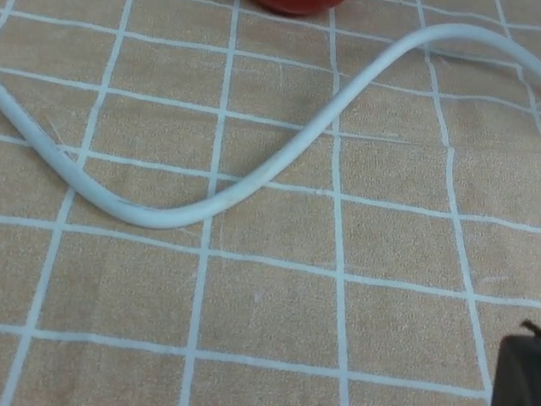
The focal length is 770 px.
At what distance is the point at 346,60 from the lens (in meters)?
0.34

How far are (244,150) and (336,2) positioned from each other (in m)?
0.10

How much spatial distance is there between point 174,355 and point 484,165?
157 mm

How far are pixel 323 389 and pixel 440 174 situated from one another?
0.371 ft

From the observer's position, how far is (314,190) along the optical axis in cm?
28.3

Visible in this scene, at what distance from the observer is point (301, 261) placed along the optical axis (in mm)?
258

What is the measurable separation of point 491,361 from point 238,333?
0.269 ft

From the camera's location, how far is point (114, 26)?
32.7cm

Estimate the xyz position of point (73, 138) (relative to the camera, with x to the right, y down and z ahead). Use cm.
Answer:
(-7.0, -2.3, 27.3)

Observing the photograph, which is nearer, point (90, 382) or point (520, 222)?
point (90, 382)

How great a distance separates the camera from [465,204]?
0.29m

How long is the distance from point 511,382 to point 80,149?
196 mm

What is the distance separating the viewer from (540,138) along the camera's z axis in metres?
0.33

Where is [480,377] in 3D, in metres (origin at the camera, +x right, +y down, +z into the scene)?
(0.066, 0.055, 0.244)

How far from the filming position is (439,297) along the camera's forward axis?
0.26 m

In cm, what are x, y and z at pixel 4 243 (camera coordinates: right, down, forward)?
(-8.1, 1.2, 23.6)

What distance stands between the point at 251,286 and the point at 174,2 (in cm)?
15.8

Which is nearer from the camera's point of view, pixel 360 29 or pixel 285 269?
pixel 285 269

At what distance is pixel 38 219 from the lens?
0.24 metres

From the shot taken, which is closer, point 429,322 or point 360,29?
point 429,322

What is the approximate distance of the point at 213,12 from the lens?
349 mm
